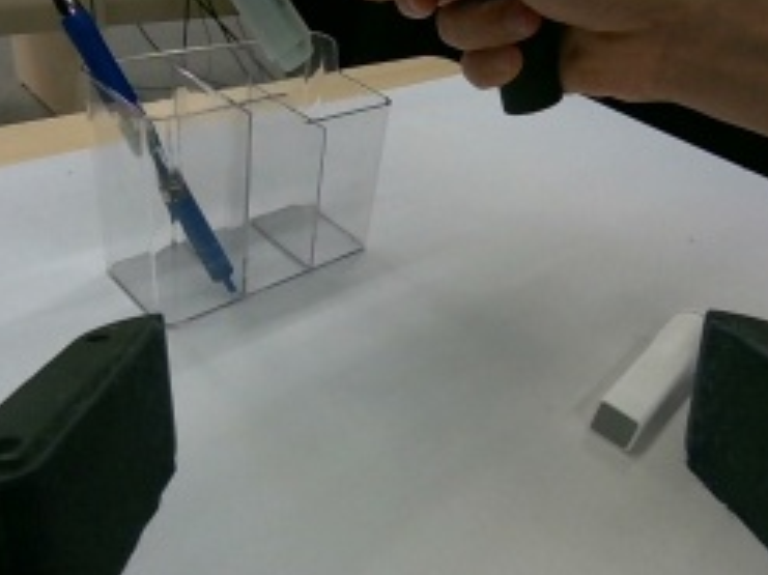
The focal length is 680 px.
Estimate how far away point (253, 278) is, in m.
0.322
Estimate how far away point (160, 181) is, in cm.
26.1
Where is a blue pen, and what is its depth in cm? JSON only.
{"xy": [79, 26], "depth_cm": 25.9}
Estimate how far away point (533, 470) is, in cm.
26.8
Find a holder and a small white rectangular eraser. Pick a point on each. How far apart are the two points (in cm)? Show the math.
Holder: at (272, 138), depth ≈ 28.2 cm
Small white rectangular eraser: at (651, 386), depth ≈ 28.6 cm
Offset across the image ≈ 19.1 cm
Depth offset = 28.6 - 28.2 = 0.4 cm
Straight-line distance = sqrt(offset across the image^2 + depth offset^2) = sqrt(19.1^2 + 0.4^2) = 19.1 cm
